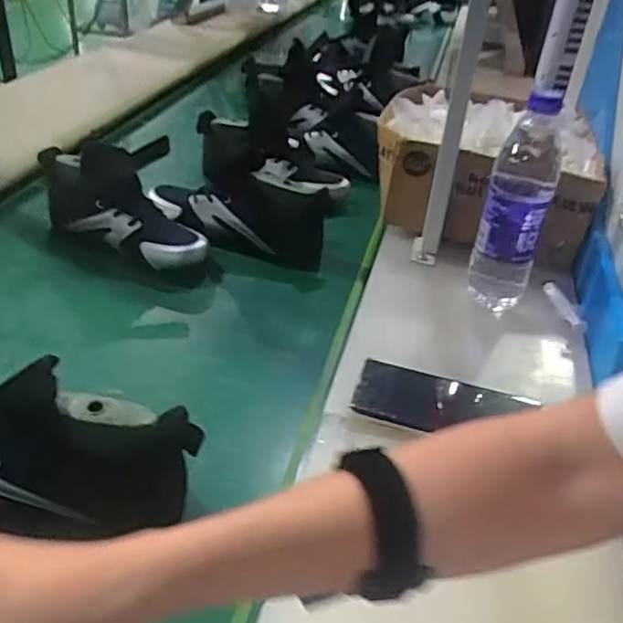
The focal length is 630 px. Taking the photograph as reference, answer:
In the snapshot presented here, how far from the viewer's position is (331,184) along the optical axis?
967 millimetres

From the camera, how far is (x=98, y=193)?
2.542 feet

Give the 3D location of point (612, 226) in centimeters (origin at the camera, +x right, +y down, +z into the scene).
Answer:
(33.9, -9.6, 70.6)

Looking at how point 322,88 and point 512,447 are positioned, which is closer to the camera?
point 512,447

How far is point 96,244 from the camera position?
826 millimetres

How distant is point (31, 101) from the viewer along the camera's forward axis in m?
1.083

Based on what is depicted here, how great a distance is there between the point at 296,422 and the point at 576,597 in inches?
11.71

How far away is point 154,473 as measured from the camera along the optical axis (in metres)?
0.471

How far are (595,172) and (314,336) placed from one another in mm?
405

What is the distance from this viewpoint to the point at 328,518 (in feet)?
0.933

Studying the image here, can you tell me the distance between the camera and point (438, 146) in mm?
755

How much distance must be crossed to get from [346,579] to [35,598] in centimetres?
13.4

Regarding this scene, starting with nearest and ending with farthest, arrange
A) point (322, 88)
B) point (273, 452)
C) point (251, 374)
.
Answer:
point (273, 452)
point (251, 374)
point (322, 88)

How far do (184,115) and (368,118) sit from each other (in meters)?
0.346

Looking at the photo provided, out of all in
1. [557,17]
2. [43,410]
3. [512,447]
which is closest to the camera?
[512,447]

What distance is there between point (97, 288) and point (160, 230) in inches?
4.24

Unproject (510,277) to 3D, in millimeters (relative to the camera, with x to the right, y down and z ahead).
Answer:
(219, -38, 693)

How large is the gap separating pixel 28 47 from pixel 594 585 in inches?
67.17

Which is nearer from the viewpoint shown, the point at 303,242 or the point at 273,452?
the point at 273,452

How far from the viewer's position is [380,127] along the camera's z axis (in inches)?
32.60

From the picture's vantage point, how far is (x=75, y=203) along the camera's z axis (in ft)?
2.639

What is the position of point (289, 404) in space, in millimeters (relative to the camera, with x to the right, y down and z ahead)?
(-22, 93, 630)

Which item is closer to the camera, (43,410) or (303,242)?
(43,410)
